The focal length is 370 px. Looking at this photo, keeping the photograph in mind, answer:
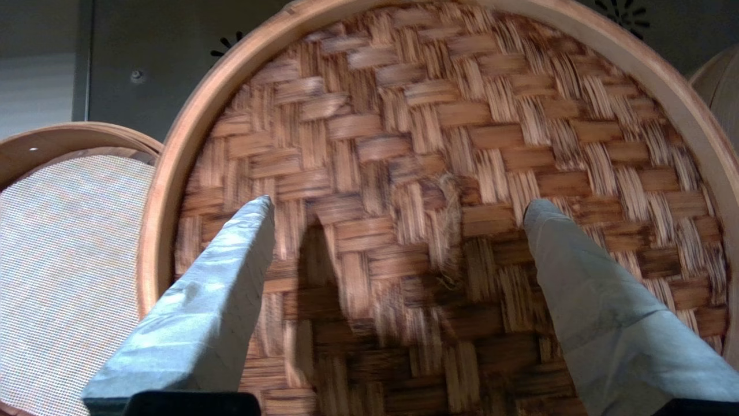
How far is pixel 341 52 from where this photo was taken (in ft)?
0.593

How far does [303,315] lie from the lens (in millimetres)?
147

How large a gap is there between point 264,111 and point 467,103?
0.305 ft

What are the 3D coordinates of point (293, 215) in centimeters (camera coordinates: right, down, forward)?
(-3.2, 0.2, 15.8)

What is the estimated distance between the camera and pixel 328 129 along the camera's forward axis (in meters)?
0.167

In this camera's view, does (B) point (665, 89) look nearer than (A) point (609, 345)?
No

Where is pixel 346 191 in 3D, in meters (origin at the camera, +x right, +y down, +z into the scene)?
(-0.010, -0.008, 0.157)

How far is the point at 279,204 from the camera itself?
159 mm

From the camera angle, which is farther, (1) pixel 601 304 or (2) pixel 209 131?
(2) pixel 209 131

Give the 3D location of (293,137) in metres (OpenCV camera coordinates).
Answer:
(-0.034, -0.032, 0.168)

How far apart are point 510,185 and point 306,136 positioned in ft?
0.296

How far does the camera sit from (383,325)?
143 mm

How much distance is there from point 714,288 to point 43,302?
18.03 inches

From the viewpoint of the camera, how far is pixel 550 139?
0.162 m

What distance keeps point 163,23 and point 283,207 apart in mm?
455

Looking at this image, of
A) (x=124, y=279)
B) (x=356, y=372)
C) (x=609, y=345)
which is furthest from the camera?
(x=124, y=279)

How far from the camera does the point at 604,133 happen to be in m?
0.165

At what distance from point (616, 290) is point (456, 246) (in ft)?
0.237

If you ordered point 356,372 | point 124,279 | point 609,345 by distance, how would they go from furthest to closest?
point 124,279, point 356,372, point 609,345

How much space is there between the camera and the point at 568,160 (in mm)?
159

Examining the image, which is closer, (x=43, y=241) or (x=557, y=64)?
(x=557, y=64)

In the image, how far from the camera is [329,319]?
14.5 cm

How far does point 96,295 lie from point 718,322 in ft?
1.356
